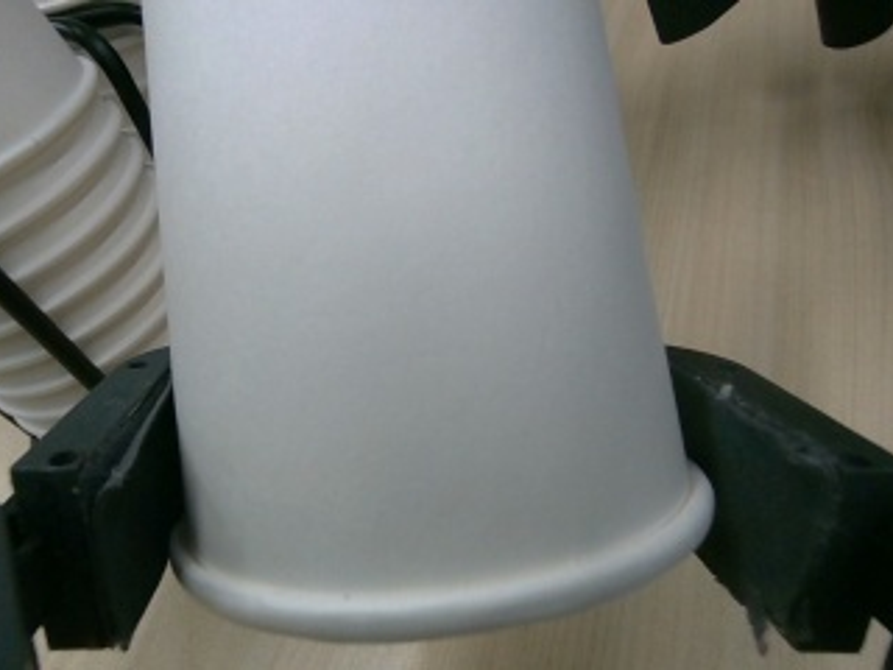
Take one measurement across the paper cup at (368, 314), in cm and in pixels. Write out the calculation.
Actual size: about 5.9 cm
Opposite edges: (172, 326), (651, 299)
Apparent size = sqrt((651 - 172)^2 + (326 - 299)^2) = 480 px
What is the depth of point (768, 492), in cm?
6.8
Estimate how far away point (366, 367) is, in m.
0.06
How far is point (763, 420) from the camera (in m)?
0.07
